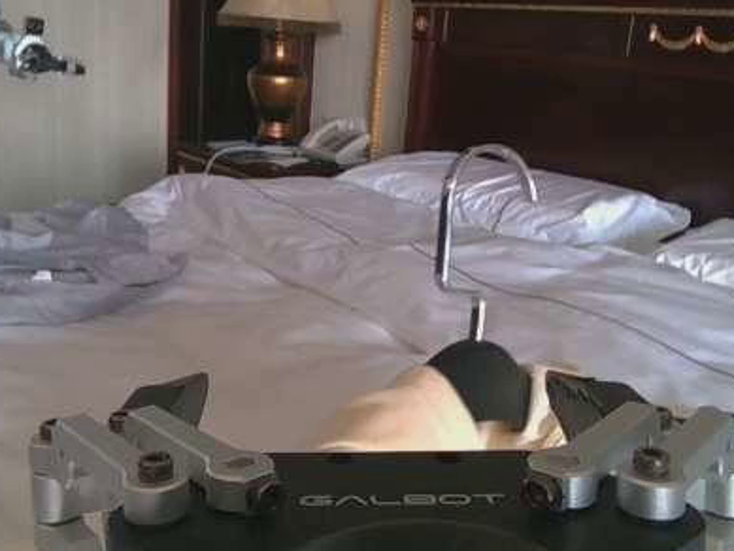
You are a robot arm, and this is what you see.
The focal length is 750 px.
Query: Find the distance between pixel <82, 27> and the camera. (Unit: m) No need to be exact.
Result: 3.31
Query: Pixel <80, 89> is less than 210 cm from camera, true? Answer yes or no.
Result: no
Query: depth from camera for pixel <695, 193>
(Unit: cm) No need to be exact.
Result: 175
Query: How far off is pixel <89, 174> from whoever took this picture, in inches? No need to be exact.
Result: 140
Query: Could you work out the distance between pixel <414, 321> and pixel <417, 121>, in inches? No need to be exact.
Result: 56
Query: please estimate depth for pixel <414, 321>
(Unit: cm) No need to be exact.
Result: 103
